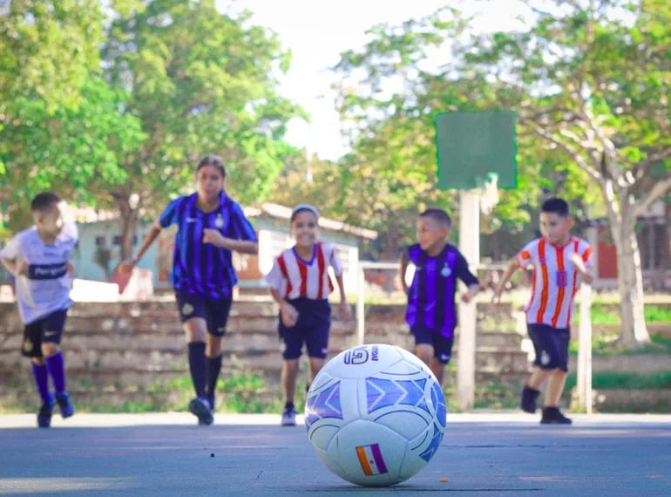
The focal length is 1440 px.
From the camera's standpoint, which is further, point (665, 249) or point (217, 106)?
point (665, 249)

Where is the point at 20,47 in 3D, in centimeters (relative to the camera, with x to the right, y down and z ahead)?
(-490, -312, 2231)

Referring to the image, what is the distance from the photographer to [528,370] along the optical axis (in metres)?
18.6

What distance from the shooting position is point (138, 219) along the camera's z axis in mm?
52625

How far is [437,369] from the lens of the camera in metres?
12.1

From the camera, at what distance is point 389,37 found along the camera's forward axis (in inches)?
1162

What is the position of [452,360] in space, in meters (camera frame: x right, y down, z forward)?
(1.59, 1.52, 19.52)

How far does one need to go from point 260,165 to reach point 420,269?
120 ft

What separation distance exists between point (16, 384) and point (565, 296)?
968cm

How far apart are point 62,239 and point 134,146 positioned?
32.0m

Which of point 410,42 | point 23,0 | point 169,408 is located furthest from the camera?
point 410,42

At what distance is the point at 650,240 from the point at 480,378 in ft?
137

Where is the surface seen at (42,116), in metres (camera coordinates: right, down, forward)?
(-7.77, -3.50, 38.06)

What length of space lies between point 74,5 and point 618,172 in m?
12.2

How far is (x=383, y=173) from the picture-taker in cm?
3011

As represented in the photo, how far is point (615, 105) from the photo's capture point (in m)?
30.3

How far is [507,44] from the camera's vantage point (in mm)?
27750

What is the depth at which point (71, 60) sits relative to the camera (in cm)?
2278

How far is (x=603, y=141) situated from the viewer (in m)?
28.4

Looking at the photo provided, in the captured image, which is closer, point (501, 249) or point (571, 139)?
point (571, 139)

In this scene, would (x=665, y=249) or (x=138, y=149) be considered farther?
(x=665, y=249)

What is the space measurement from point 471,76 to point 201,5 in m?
22.3

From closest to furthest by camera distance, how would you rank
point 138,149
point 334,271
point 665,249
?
point 334,271 → point 138,149 → point 665,249
